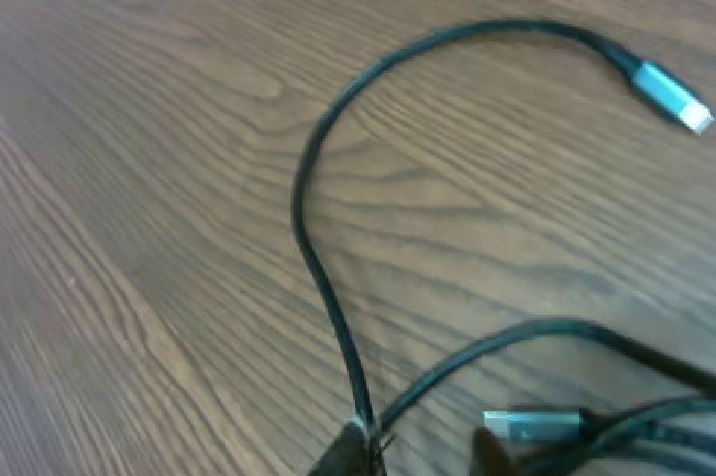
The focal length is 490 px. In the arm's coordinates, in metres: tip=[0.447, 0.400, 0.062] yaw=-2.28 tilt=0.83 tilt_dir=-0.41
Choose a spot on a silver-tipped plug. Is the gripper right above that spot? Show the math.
Silver-tipped plug: at (662, 88)
Where the gripper would land: (496, 452)
Offset right in the image ≈ 0.065 m
Offset up in the image ≈ 0.118 m
Image right, in the arm's axes = (cos(yaw), sin(yaw)) = (cos(-2.28), sin(-2.28)) = (-0.651, -0.759)
Image up, in the arm's axes = (-sin(yaw), cos(yaw)) = (0.759, -0.651)
Move = offset right × image right + offset up × image up = 0.065 × (-0.651, -0.759) + 0.118 × (0.759, -0.651) = (0.047, -0.126) m
Goal = tip + move = (0.447, 0.400) + (0.047, -0.126) = (0.494, 0.274) m
Length of the move = √(0.047² + (-0.126)²) = 0.134 m
Lined up (within 0.02 m)? 0.134 ≥ 0.02, so no
